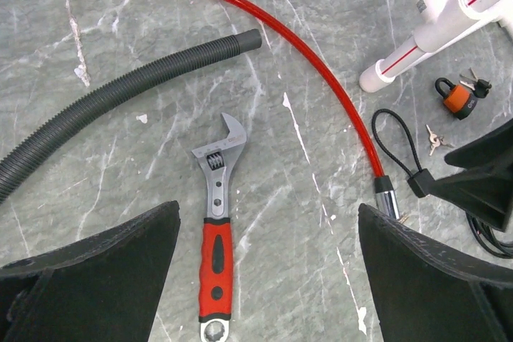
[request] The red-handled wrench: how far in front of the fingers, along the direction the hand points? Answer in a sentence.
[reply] The axial distance from the jaws to the red-handled wrench is 6.2 in.
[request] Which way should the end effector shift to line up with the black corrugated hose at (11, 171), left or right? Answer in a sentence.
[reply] To grasp the black corrugated hose at (11, 171), the jaws have to slide left.
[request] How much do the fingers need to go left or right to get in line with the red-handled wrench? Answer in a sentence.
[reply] The left-right offset of the red-handled wrench with respect to the end effector is 2.7 in left.
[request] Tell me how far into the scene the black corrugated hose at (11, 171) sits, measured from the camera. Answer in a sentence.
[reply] The z-distance from the camera to the black corrugated hose at (11, 171) is 11.2 in.
